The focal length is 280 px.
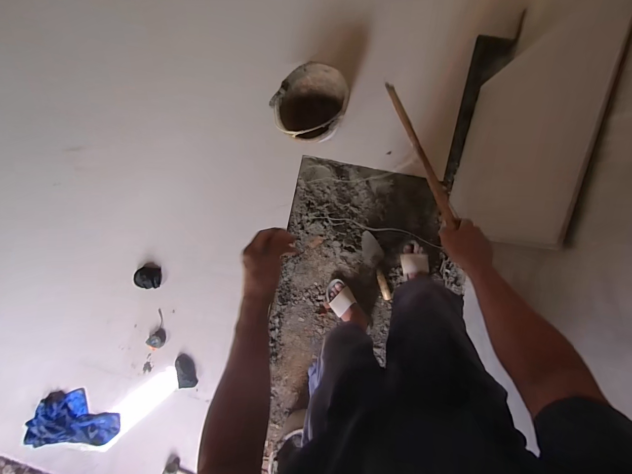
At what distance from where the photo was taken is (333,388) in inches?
27.75

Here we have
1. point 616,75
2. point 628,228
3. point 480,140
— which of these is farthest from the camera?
point 480,140

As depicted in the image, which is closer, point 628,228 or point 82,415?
point 628,228

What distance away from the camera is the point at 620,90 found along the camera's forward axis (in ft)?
1.827

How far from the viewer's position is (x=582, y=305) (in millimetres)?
541

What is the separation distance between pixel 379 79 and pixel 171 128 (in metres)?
1.517

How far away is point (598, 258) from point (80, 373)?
204.5 centimetres

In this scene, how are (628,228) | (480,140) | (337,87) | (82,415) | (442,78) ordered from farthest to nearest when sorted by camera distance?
(82,415) > (442,78) > (337,87) > (480,140) > (628,228)

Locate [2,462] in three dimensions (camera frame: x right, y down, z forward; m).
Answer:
(-1.628, 1.171, 1.480)

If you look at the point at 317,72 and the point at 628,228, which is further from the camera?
the point at 317,72

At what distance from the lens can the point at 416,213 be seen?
3.901 feet

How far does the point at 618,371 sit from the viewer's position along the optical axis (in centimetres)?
43.2

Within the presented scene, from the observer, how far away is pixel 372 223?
1209 millimetres

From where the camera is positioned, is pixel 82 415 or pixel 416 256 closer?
pixel 416 256

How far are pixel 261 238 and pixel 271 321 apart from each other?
0.913m

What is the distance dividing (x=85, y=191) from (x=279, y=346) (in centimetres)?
133.0

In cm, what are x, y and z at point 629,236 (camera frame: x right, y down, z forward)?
(52.4, 0.0, 47.6)

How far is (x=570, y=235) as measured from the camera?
59.4 cm

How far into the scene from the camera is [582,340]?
0.510 metres

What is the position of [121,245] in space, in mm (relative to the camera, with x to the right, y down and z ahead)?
(-1103, 49, 1612)

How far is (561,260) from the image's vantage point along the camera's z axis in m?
0.606

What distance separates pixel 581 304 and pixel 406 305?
331 millimetres

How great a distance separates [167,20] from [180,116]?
0.620 meters
